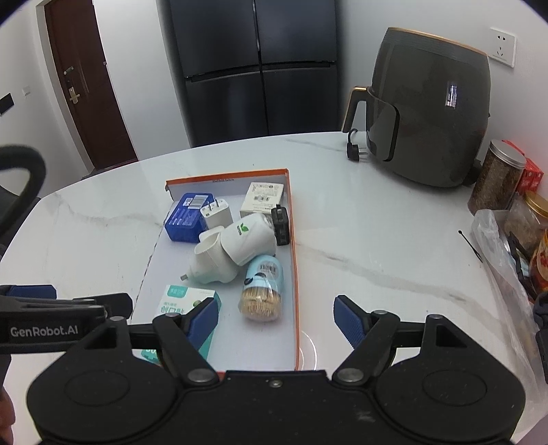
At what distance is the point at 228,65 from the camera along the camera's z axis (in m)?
1.074

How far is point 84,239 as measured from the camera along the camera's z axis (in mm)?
435

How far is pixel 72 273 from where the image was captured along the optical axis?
372 millimetres

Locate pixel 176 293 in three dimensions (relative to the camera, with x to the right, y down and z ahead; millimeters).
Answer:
(-119, 65, 295)

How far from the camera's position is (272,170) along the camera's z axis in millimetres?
433

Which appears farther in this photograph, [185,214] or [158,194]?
[158,194]

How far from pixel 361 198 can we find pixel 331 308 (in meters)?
0.227

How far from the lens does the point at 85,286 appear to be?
0.350 m

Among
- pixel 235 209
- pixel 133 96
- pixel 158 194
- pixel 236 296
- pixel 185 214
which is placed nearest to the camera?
pixel 236 296

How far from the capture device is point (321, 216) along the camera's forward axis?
1.360 feet

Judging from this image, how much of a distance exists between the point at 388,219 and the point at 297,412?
404mm

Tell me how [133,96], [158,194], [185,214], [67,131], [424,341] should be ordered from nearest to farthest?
[424,341]
[185,214]
[158,194]
[133,96]
[67,131]

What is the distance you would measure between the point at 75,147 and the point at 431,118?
2.805 metres

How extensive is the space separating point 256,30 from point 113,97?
5.173 ft

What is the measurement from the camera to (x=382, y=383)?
51mm

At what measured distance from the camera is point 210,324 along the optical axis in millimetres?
118

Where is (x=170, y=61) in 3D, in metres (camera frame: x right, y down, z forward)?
(-0.528, -0.914, 0.987)

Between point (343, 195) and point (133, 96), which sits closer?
point (343, 195)

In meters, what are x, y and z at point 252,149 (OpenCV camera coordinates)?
(-0.054, -0.224, 0.600)

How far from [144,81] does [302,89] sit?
2.799ft

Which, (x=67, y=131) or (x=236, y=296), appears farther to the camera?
(x=67, y=131)

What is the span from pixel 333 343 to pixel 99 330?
0.253 m

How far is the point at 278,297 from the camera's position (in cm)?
28.1
